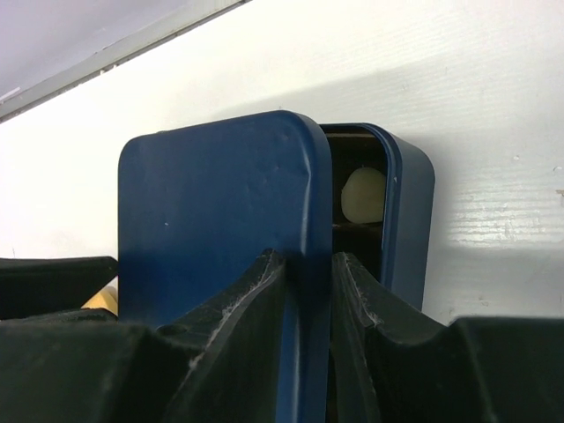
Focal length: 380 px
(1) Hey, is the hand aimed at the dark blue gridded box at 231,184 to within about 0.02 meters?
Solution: nope
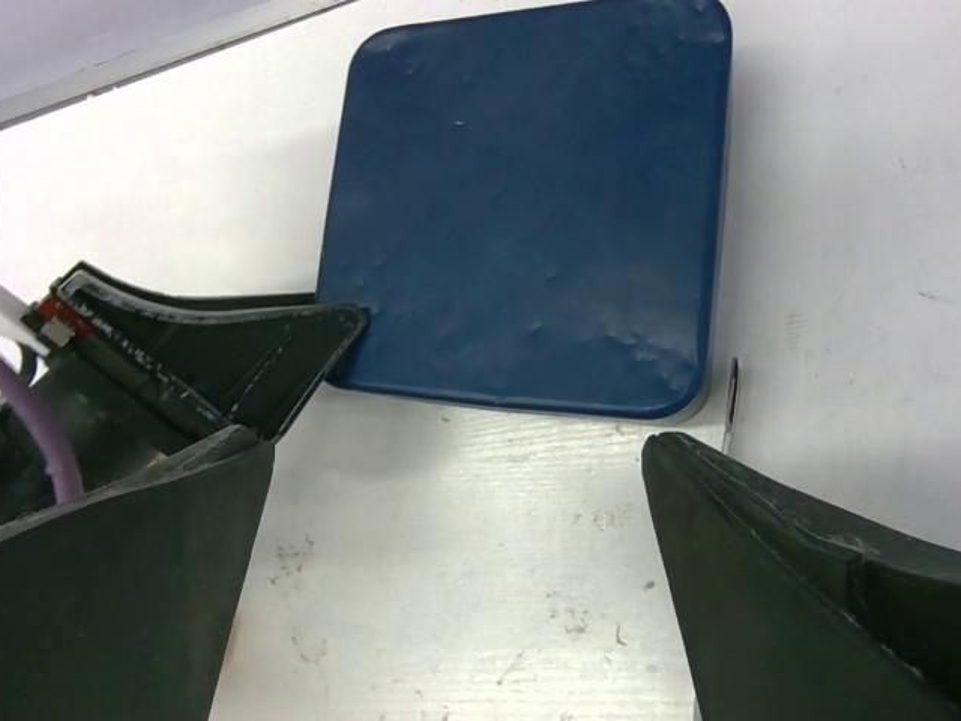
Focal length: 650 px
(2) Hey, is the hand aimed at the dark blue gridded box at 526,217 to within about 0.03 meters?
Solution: nope
